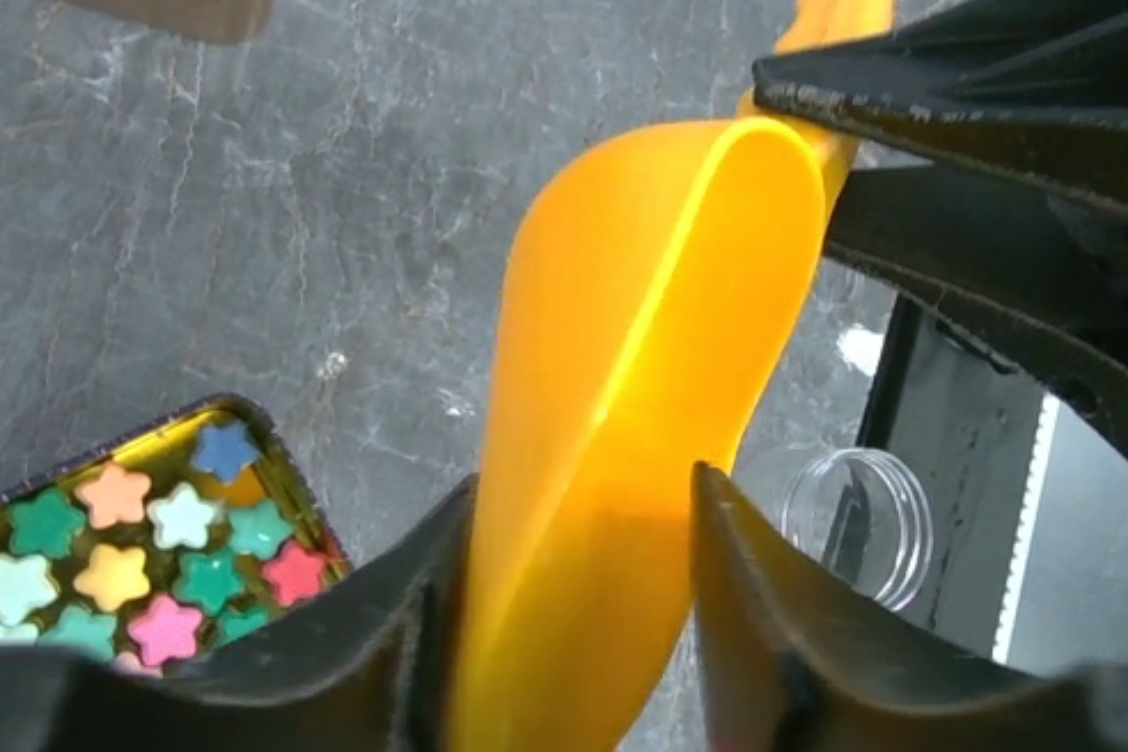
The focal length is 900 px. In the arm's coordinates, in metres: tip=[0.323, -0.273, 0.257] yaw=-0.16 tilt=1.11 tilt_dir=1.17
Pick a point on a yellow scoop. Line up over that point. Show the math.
Yellow scoop: pixel (663, 257)
Where the gripper would land: (592, 486)
Gap right in the image ≈ -0.004 m
Gap up in the image ≈ 0.029 m
Image right, in the arm's axes = (cos(yaw), sin(yaw)) = (cos(-0.16), sin(-0.16)) = (0.987, -0.159)
Image up, in the arm's axes = (-sin(yaw), cos(yaw)) = (0.159, 0.987)
Move = gap right · image right + gap up · image up = -0.004 · (0.987, -0.159) + 0.029 · (0.159, 0.987) = (0.001, 0.029) m
Goal = tip + move = (0.323, -0.273) + (0.001, 0.029) = (0.324, -0.244) m
Length of the move = √(0.001² + 0.029²) = 0.029 m
Already lined up (within 0.02 m)? 0.029 ≥ 0.02, so no
